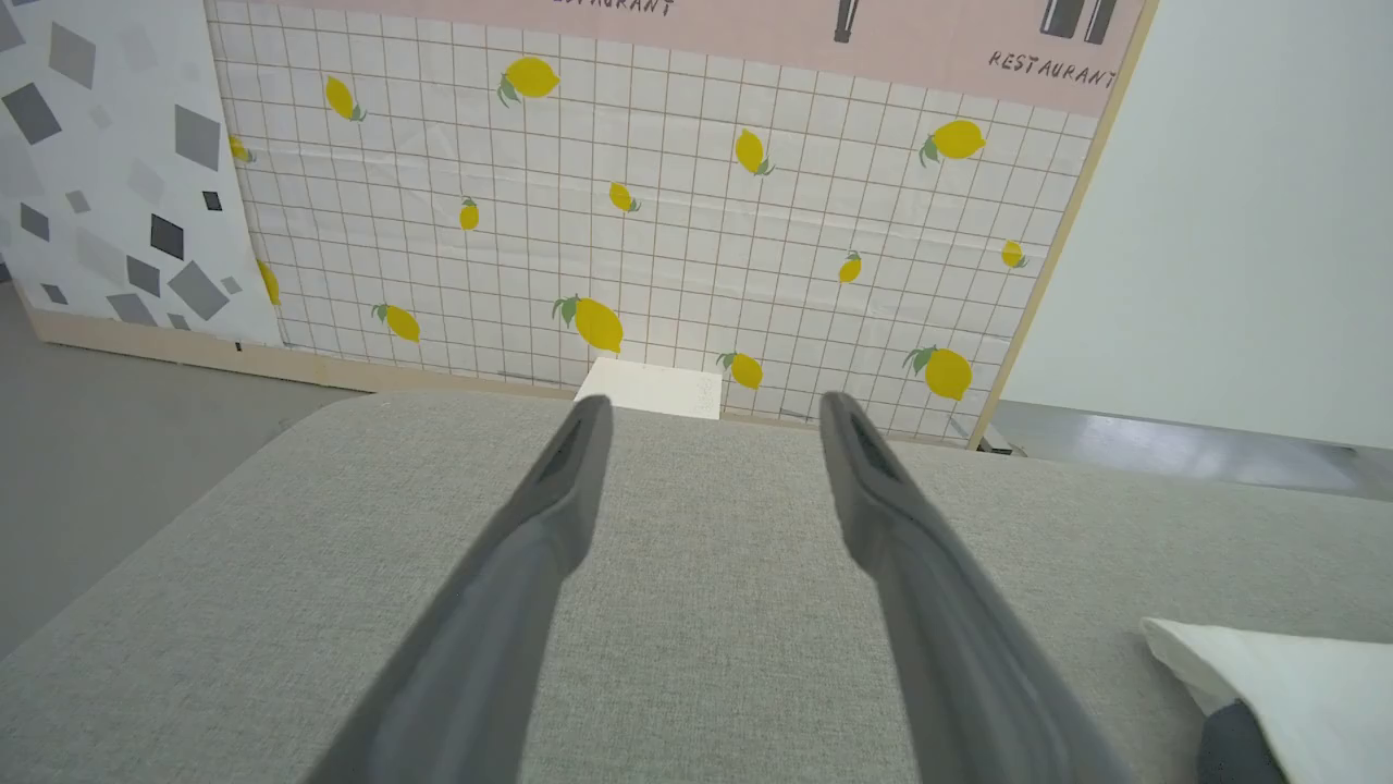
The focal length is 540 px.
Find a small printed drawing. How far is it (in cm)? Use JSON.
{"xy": [596, 322], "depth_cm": 92.3}
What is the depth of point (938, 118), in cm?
74.0
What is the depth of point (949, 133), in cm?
74.7
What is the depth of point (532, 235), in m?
0.857
